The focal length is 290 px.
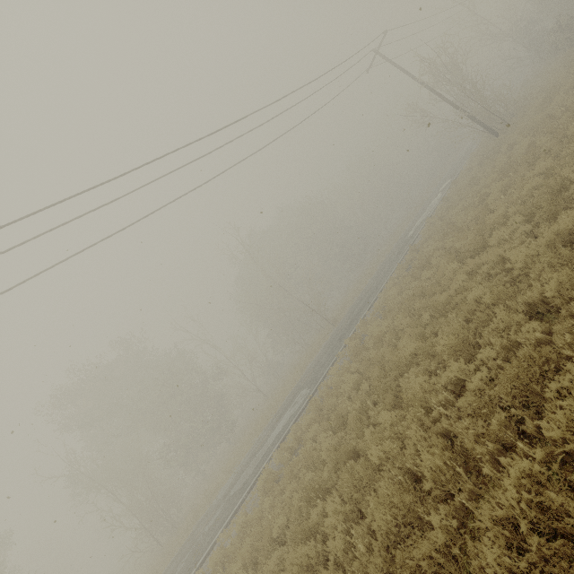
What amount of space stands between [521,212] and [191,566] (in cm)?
1915

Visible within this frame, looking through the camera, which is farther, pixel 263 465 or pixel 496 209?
pixel 263 465

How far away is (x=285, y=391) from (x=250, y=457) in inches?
331

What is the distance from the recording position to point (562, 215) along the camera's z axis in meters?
6.56

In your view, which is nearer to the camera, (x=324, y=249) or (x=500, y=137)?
(x=500, y=137)

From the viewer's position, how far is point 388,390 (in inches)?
299

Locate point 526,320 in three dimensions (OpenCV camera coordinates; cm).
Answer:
(458, 64, 548)

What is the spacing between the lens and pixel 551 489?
3131 millimetres

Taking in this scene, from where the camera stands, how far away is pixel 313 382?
58.0 ft

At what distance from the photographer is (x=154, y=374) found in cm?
3222

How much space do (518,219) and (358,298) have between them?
1879cm

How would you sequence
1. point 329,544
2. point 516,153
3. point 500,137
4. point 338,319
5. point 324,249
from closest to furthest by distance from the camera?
1. point 329,544
2. point 516,153
3. point 500,137
4. point 338,319
5. point 324,249

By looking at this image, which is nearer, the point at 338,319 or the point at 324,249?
the point at 338,319

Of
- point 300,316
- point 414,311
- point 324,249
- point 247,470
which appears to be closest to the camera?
point 414,311

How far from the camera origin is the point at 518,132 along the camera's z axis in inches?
665

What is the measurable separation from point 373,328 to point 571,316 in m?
9.35

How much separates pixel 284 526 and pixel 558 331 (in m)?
8.12

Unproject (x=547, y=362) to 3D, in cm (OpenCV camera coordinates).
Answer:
(406, 118, 448)
